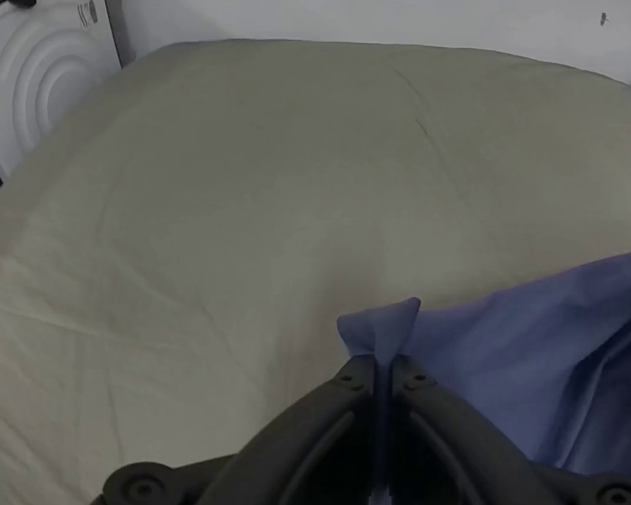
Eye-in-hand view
1. Depth of the spot at 570,6 from the viewer?
1: 35 centimetres 2: 58 centimetres
2
2. Which is closer to where the photo was taken from, the spot at 343,133 or the spot at 348,202?
1: the spot at 348,202 2: the spot at 343,133
1
3. Which is more close to camera, the spot at 207,6 or the spot at 516,30?
1: the spot at 207,6 2: the spot at 516,30
2
4. What distance separates the spot at 329,280 from the camera?
1: 29 centimetres 2: 18 centimetres 3: 46 centimetres 4: 12 centimetres
1
5. Along the viewing direction, how far away is the spot at 214,335?
1: 100 centimetres 2: 194 centimetres 3: 52 centimetres 4: 27 centimetres
4
